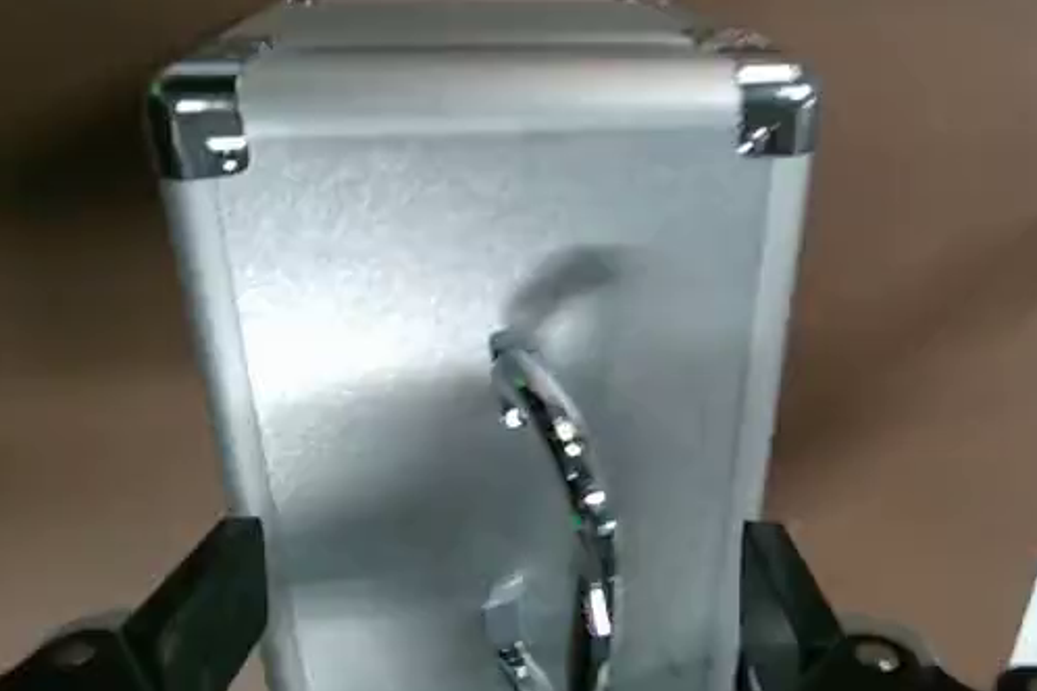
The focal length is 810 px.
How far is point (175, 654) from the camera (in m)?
0.108
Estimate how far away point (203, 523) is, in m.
0.408
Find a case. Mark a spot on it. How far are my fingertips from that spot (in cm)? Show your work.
Where the fingertips would meet: at (508, 531), depth ≈ 15.6 cm
Case: at (425, 384), depth ≈ 20.9 cm
Ahead = object depth - fingertip depth = 20.9 - 15.6 = 5.3 cm
Right of the fingertips ≈ -2.4 cm
Down from the fingertips ≈ -2.1 cm
Total distance = √(ahead² + right² + down²) = √(5.3² + (-2.4)² + (-2.1)²) = 6.2 cm
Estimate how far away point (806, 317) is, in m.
0.408
